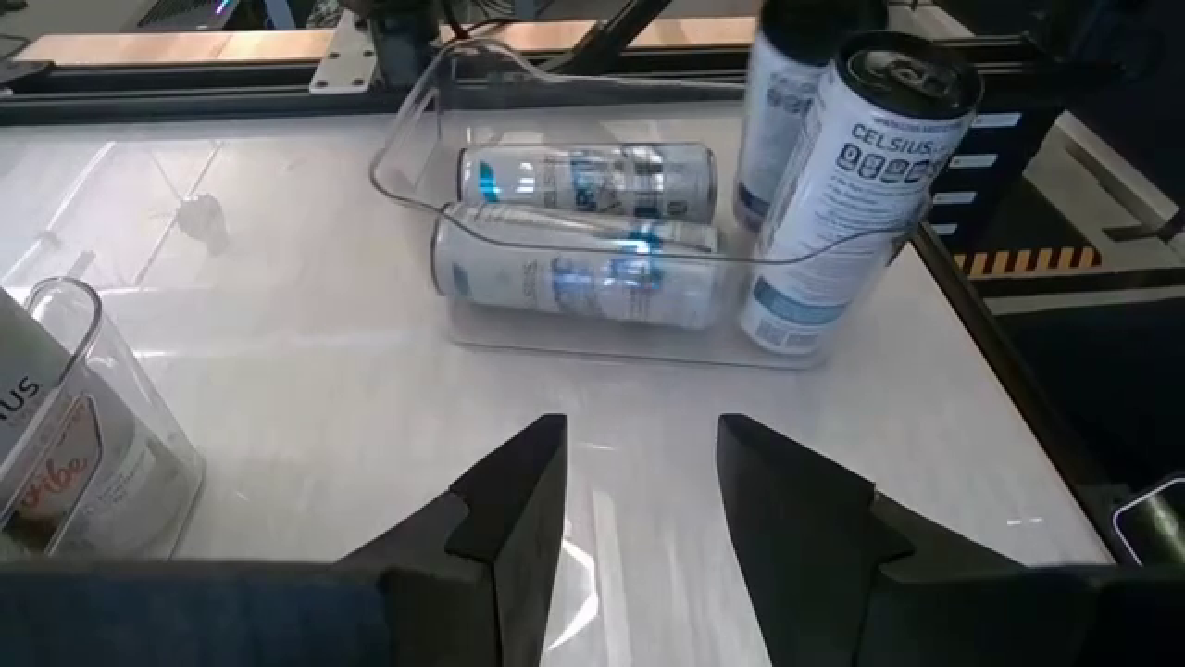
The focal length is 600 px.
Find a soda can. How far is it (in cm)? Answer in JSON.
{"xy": [891, 117], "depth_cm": 22.5}
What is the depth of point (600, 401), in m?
0.326
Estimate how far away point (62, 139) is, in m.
0.494
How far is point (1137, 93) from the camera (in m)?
0.566
